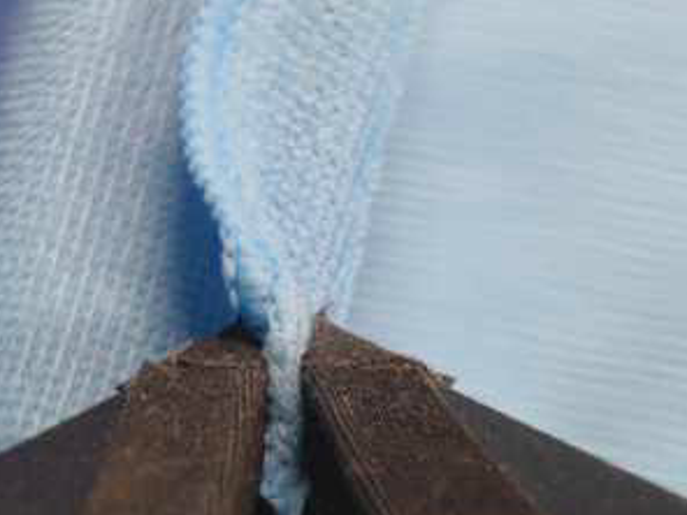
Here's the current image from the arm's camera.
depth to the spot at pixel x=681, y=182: 7 in
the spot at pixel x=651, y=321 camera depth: 7 in
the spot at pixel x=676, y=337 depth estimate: 7 in
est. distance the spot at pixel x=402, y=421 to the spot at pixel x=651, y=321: 3 in
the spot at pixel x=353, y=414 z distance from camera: 5 in
